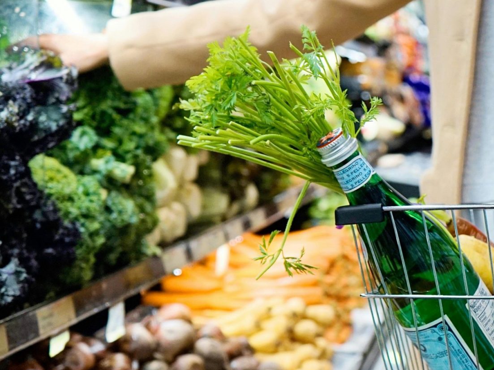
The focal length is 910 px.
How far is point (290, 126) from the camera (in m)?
0.789
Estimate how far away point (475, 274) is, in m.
0.880
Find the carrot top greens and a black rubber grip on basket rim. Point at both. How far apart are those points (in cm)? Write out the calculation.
Carrot top greens: pixel (270, 116), depth: about 78.6 cm
Black rubber grip on basket rim: pixel (359, 214), depth: about 77.5 cm
Difference in the image plane: about 11.4 cm
Depth difference = 78.6 - 77.5 = 1.1 cm
Straight-line distance = sqrt(difference in the image plane^2 + depth difference^2) = sqrt(11.4^2 + 1.1^2) = 11.5 cm
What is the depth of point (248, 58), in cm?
78.1
